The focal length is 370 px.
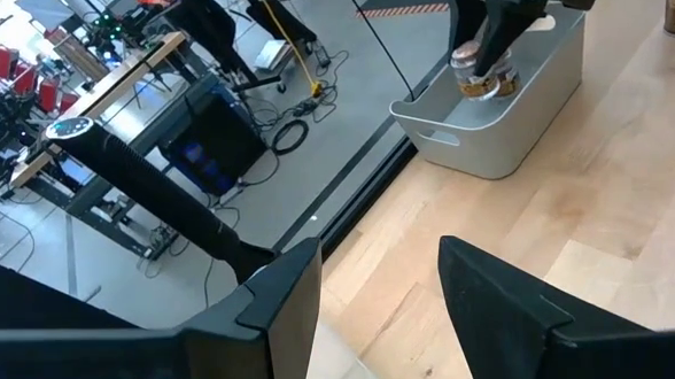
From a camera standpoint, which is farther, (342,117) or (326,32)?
(326,32)

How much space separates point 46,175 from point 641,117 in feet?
9.393

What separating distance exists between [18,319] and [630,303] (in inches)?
59.06

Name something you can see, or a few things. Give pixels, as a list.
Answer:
- blue-grey tray [521, 91]

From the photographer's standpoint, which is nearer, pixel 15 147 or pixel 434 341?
pixel 434 341

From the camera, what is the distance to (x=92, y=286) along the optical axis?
2609 mm

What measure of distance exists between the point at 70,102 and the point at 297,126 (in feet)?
5.548

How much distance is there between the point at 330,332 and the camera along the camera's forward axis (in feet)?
1.213

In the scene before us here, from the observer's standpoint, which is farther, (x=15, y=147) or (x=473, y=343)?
(x=15, y=147)

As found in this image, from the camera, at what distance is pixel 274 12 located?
9.507 feet

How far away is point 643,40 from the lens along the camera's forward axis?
16.01 inches

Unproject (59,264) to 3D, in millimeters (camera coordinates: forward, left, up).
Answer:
(3172, 2387, -645)

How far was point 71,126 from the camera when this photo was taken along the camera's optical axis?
119.4cm

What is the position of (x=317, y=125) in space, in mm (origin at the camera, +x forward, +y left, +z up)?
(2384, 127, 407)

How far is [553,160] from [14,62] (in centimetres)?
332.6

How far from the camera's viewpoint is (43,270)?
3.261m

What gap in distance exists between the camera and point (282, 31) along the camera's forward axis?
2.912 meters

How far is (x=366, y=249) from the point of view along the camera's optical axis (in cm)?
41.7
